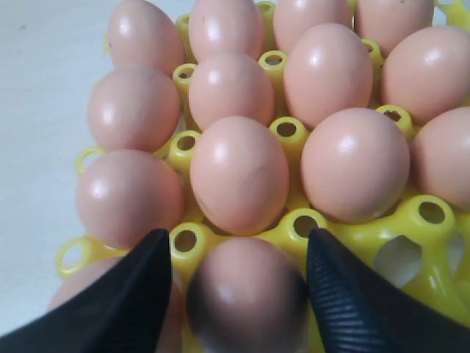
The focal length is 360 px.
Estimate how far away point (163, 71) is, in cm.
20.0
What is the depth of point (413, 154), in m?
0.150
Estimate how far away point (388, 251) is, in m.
0.152
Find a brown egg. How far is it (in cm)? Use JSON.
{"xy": [239, 170], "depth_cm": 13.6}
